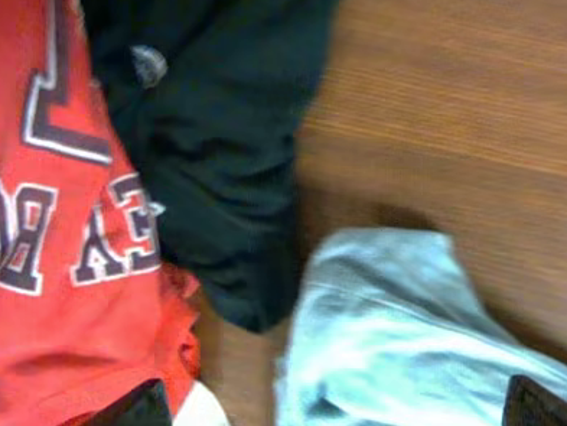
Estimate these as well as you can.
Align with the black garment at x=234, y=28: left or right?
left
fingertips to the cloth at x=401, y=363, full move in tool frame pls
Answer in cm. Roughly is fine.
right: 3 / down: 7 / forward: 10
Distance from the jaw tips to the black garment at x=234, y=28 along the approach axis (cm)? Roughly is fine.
16
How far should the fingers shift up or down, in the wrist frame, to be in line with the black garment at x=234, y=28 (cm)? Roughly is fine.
up: 6
